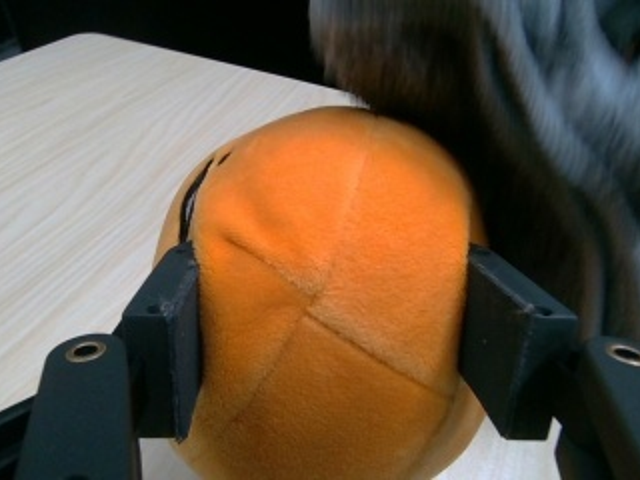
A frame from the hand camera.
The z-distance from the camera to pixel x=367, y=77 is 0.10 m.
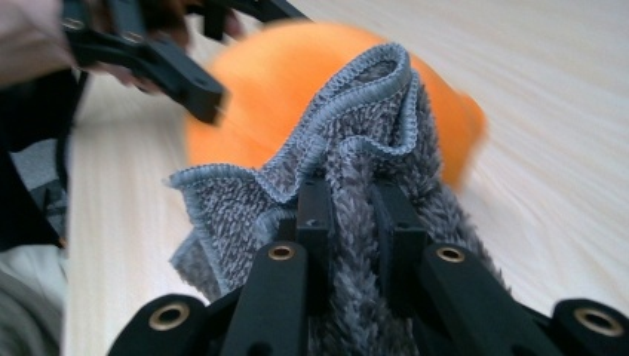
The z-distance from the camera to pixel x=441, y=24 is 0.36 m.
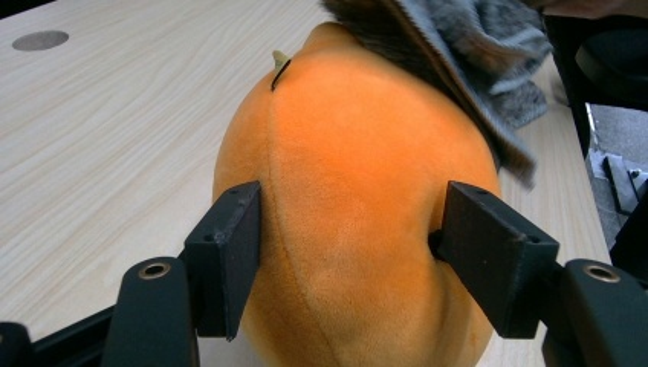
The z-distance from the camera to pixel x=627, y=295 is 0.06 m.
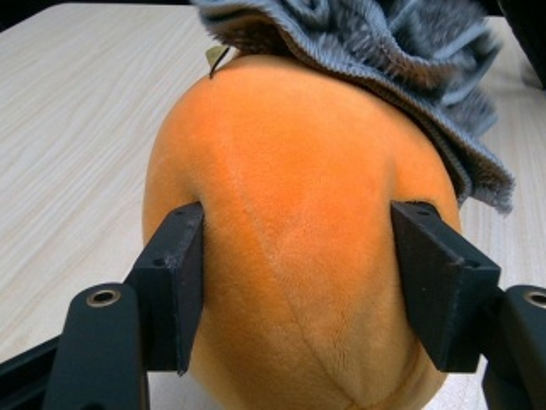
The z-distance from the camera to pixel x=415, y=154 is 0.10 m.
